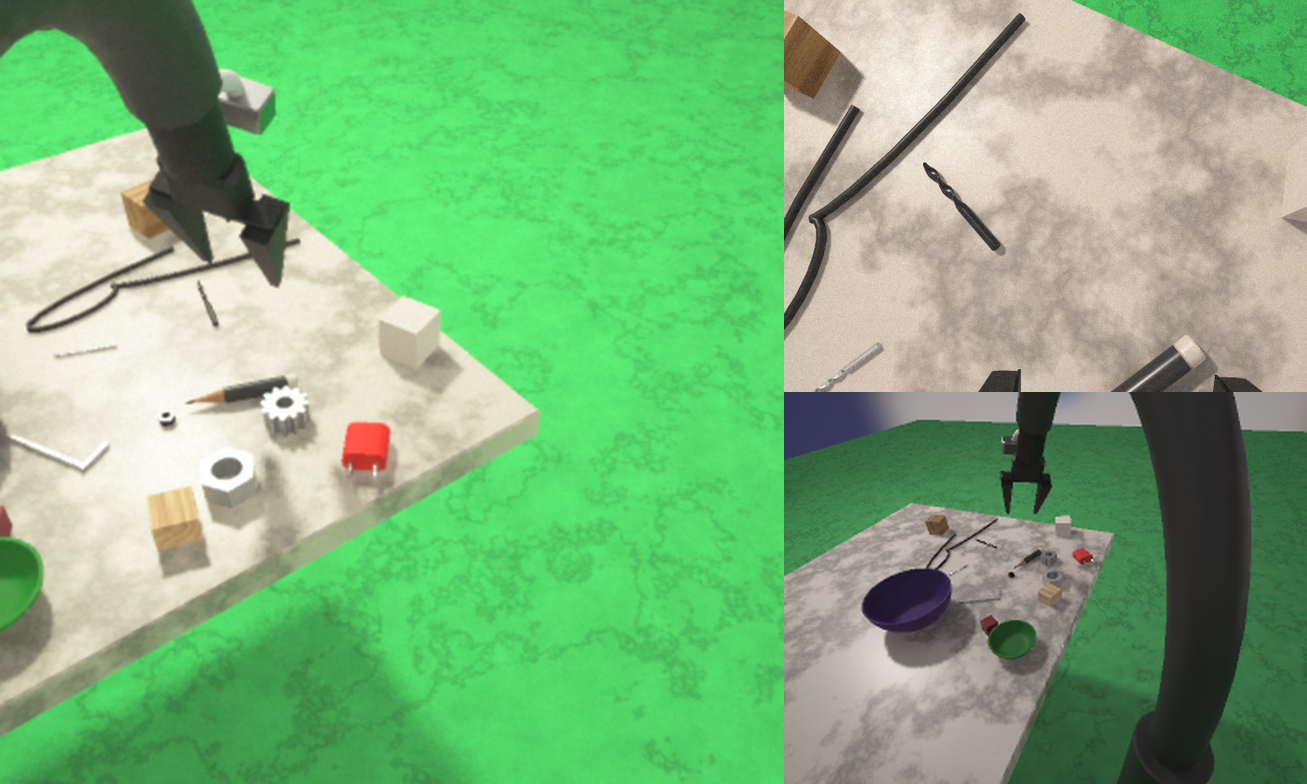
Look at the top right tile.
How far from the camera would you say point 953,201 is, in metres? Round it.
Its depth is about 0.24 metres.
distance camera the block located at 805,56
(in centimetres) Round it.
It's 26 centimetres away.
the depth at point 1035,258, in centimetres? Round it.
It's about 23 centimetres away.
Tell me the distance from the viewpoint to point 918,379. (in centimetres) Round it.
Point 918,379 sits about 22 centimetres away.
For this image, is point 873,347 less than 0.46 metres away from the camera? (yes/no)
yes
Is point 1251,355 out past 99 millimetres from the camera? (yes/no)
yes
